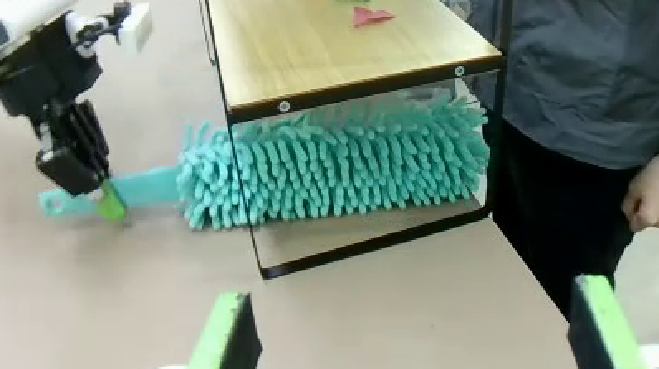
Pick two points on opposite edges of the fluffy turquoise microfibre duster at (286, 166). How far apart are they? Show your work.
Actual size ≈ 27.7 cm
Endpoints: (178, 179), (486, 144)
Size in the image = √((486 - 178)² + (179 - 144)²) = 310 px
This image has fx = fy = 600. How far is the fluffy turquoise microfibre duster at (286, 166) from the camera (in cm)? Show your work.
Depth = focal length × actual size / size in the image = 600 × 27.7 / 310 = 53.6 cm
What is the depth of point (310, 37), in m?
0.46
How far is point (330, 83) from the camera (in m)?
0.40
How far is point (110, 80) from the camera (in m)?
0.75
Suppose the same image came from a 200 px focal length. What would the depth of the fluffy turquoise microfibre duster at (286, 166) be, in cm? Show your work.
Depth = focal length × actual size / size in the image = 200 × 27.7 / 310 = 17.9 cm
